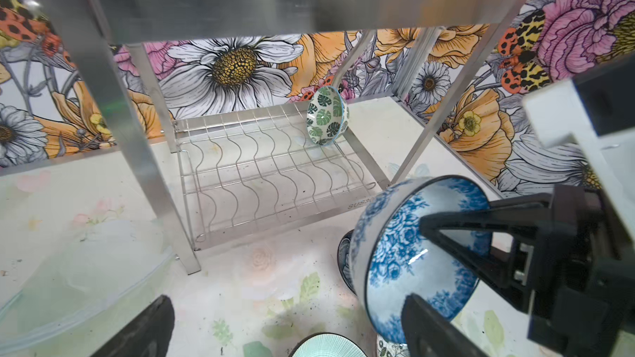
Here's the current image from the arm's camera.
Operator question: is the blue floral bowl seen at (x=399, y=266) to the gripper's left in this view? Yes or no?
No
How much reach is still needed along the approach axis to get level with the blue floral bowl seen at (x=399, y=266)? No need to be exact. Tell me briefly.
Roughly 3 inches.
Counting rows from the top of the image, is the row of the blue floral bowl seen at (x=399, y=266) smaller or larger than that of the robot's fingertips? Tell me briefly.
The row number is smaller for the blue floral bowl seen at (x=399, y=266).
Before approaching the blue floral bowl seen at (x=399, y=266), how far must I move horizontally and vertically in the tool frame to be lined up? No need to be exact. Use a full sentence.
It's 4 inches right and 3 inches down in the gripper's frame.
